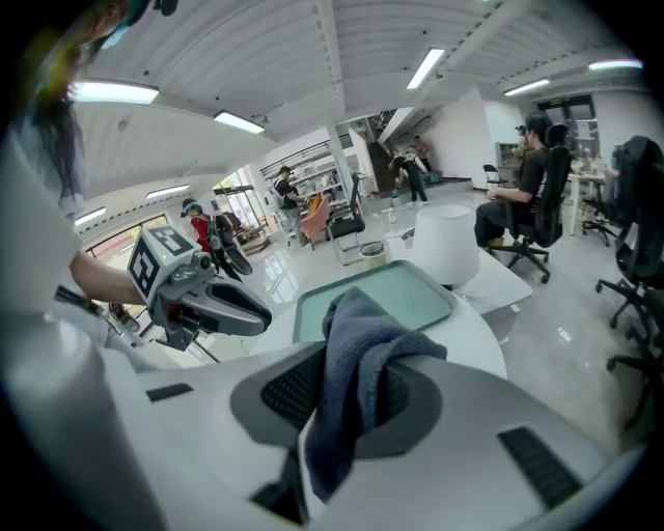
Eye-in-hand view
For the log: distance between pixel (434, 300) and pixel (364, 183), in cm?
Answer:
488.2 cm
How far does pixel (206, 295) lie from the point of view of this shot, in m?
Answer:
0.157 m
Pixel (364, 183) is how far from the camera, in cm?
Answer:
442.8 cm
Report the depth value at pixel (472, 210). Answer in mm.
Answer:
2282 mm
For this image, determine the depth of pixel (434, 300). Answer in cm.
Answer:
30.1 cm
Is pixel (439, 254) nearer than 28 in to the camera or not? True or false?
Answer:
true
